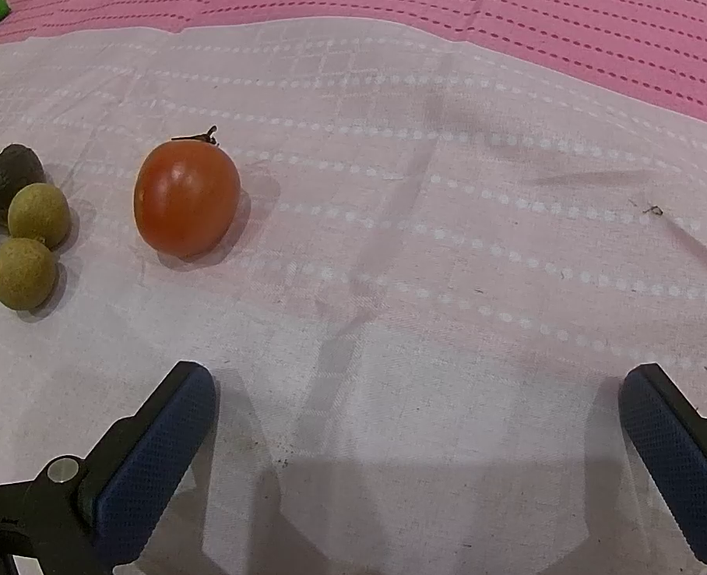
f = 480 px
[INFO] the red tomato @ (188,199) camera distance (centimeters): 12.4
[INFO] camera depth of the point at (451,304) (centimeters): 12.1
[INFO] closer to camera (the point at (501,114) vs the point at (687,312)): point at (687,312)
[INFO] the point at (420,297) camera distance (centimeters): 12.3
